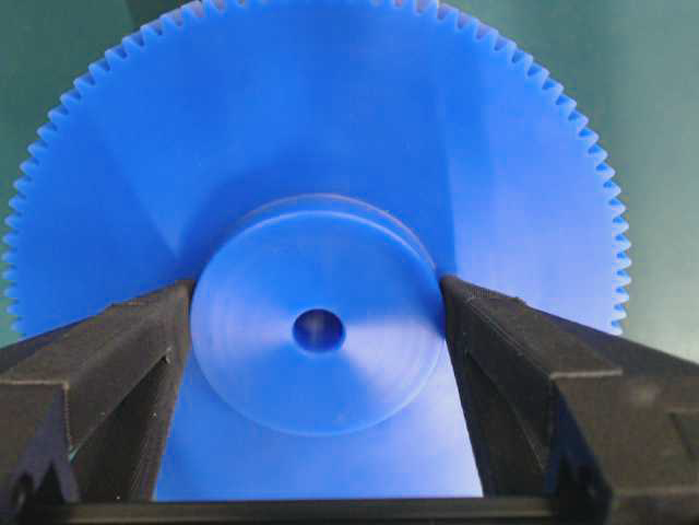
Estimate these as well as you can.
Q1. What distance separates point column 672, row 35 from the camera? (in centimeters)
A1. ~24.2 cm

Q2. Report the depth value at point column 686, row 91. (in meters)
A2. ~0.249 m

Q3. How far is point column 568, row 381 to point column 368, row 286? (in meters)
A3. ~0.062 m

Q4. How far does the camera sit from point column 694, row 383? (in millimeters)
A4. ~92 mm

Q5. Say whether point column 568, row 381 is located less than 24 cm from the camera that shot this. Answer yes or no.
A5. yes

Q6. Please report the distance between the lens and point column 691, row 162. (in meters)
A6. ~0.258 m

